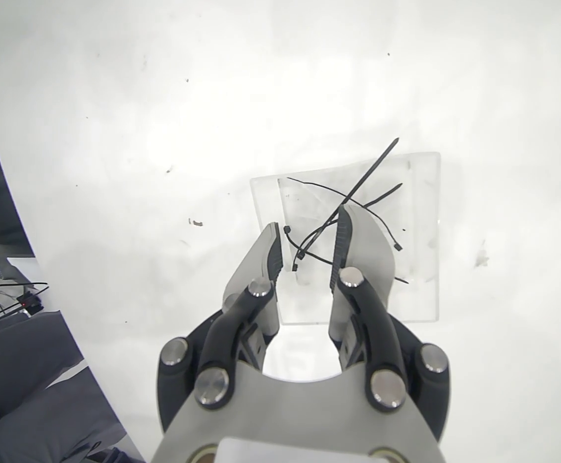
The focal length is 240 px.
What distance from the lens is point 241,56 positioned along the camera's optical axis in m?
0.137

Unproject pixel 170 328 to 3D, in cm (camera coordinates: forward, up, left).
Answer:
(23.4, -9.4, 10.6)

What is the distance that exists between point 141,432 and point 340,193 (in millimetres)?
421

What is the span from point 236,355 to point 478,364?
206 millimetres

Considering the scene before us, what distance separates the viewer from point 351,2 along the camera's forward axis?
4.55 inches

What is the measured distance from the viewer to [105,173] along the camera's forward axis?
0.190 metres

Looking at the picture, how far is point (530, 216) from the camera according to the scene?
12.8 centimetres

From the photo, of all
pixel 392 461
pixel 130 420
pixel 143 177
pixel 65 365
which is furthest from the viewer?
pixel 65 365

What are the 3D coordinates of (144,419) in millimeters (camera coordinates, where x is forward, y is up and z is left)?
(308, -248, 179)

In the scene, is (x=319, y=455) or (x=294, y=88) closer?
(x=319, y=455)

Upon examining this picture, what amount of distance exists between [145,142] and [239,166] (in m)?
0.075

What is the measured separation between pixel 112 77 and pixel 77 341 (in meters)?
0.299

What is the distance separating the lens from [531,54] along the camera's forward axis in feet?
0.336

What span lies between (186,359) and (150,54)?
0.597ft

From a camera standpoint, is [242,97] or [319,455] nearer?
[319,455]

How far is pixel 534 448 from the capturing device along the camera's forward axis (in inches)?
7.22

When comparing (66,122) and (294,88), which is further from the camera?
(66,122)

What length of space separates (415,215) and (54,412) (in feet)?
2.784

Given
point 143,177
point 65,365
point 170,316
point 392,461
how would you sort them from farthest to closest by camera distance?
point 65,365 > point 170,316 > point 143,177 > point 392,461

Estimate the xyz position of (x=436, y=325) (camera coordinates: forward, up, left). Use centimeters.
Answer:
(16.7, -6.9, -11.6)

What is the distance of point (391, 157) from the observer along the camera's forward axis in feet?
0.450

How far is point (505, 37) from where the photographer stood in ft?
0.340

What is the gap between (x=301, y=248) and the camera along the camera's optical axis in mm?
171
